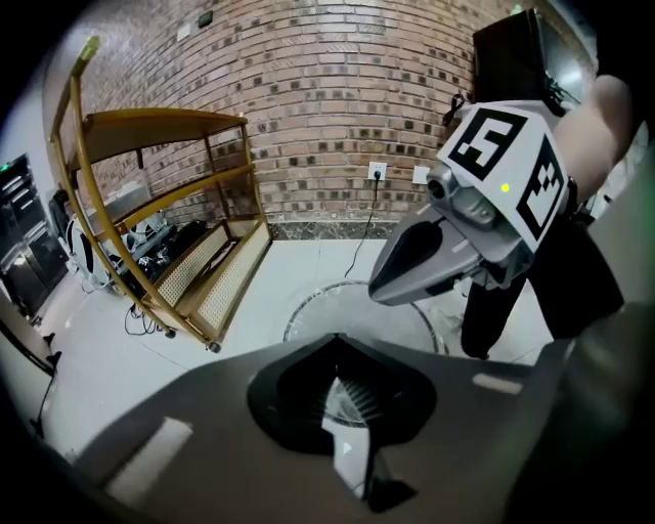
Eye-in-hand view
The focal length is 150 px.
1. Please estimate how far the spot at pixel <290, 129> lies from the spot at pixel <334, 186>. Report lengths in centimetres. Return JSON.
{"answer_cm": 34.8}
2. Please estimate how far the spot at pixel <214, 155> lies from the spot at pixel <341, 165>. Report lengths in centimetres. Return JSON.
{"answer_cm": 68.0}
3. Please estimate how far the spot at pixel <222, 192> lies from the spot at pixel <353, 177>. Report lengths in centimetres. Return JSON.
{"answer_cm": 71.6}
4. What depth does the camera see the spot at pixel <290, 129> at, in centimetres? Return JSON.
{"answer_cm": 57.1}
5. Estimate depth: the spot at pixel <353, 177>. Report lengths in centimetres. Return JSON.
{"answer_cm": 71.2}
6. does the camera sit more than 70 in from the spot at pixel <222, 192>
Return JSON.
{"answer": false}
